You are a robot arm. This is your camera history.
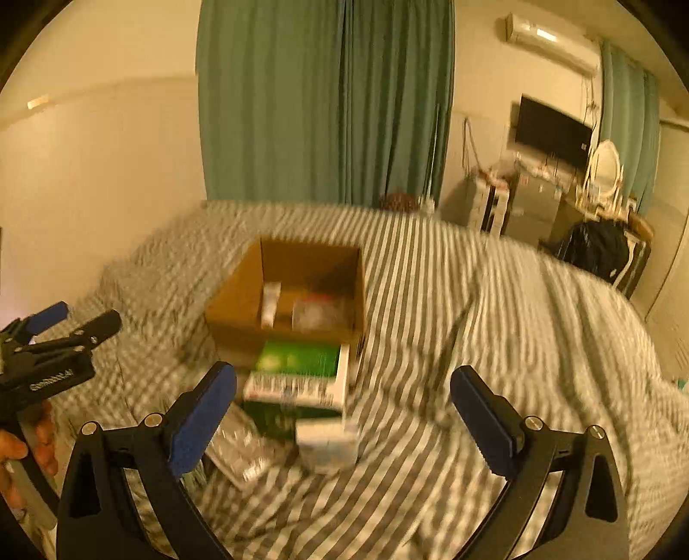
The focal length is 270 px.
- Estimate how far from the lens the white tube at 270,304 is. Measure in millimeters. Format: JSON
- {"value_mm": 441}
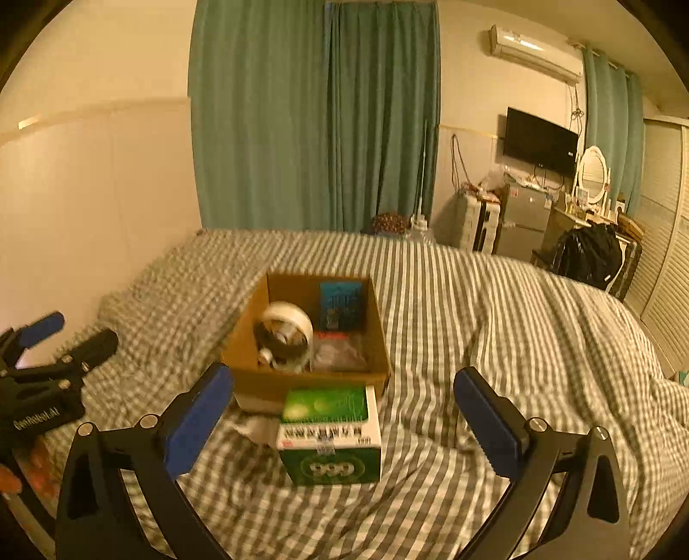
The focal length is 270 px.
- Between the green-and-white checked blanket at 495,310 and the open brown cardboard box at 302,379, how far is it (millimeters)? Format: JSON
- {"value_mm": 414}
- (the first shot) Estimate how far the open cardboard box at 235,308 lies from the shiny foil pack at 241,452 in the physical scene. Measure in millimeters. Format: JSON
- {"value_mm": 204}
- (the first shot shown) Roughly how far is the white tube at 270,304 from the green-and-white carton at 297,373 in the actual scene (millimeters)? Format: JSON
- {"value_mm": 224}
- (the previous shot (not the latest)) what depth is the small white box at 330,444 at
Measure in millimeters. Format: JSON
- {"value_mm": 188}
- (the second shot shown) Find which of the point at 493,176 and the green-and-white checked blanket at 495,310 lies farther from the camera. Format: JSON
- {"value": "point at 493,176"}
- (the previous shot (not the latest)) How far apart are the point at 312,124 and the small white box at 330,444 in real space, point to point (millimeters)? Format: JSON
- {"value_mm": 1859}
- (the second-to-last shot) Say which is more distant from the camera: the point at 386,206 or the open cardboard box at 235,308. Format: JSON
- {"value": "point at 386,206"}
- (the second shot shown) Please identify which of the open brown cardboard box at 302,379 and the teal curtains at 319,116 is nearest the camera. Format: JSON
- {"value": "open brown cardboard box"}
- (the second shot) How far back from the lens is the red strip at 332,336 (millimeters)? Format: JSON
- {"value_mm": 386}
